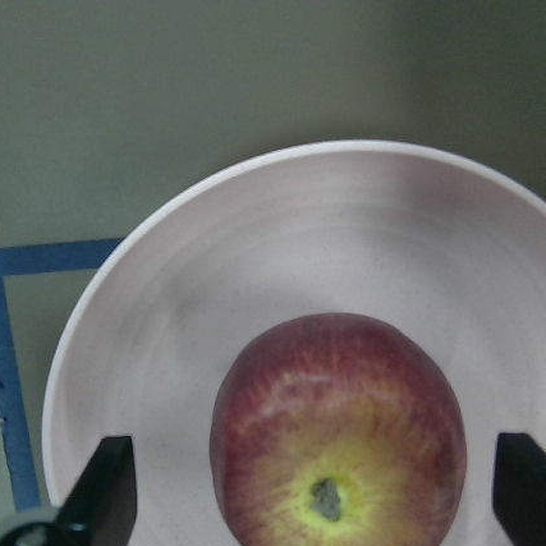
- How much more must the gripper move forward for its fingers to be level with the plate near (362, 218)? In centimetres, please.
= 5.0
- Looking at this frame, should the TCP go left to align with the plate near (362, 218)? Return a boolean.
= False
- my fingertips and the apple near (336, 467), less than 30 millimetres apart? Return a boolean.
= True
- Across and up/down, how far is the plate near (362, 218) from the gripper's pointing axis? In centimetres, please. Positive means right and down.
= (1.8, -5.8)
